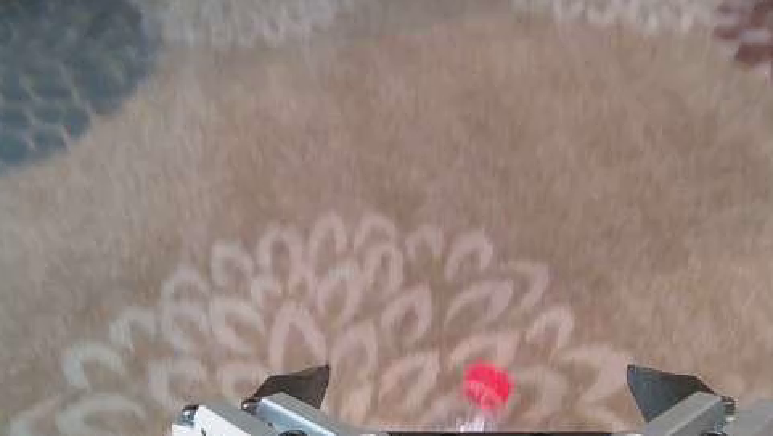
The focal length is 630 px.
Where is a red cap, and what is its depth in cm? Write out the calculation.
Location: (486, 382)
Edge pixels: (479, 407), (493, 366)
Apparent span = √((493 - 479)² + (407 - 366)²) = 43 px
True span ≈ 3.1 cm
Depth = focal length × true span / apparent span = 630 × 3.1 / 43 = 45.4 cm
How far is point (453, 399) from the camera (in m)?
0.454
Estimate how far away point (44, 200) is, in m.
0.596
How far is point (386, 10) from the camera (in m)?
0.766
